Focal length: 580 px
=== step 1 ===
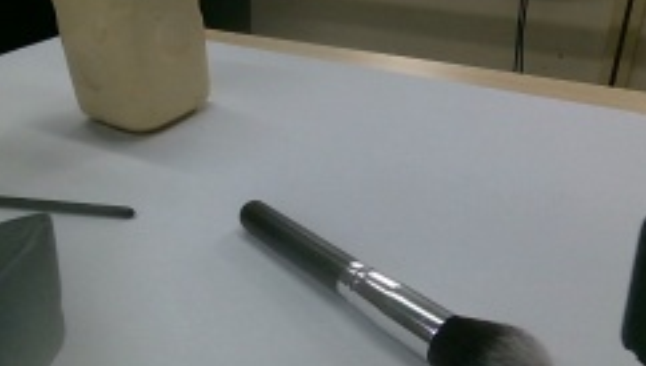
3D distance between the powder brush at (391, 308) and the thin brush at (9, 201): 23.8cm
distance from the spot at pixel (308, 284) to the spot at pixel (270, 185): 9.4cm
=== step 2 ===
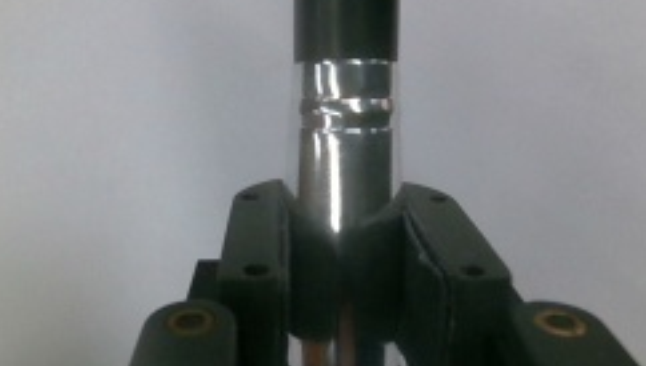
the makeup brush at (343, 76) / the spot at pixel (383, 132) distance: 0.9cm
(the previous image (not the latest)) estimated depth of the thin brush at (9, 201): 32.9cm
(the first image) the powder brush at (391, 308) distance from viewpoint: 22.6cm
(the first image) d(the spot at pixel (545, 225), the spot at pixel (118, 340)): 20.9cm
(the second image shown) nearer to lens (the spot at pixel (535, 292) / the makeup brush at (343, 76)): the makeup brush at (343, 76)
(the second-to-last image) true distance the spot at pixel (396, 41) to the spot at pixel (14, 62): 119.4cm
